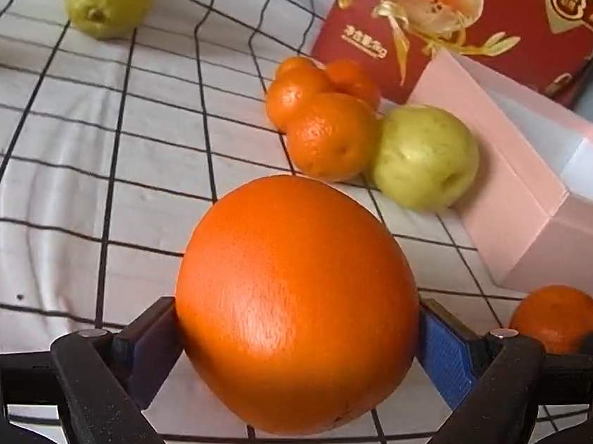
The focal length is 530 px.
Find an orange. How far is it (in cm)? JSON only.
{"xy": [295, 288], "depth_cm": 11.1}
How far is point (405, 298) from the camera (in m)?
0.122
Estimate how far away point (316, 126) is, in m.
0.267
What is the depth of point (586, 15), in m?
0.404
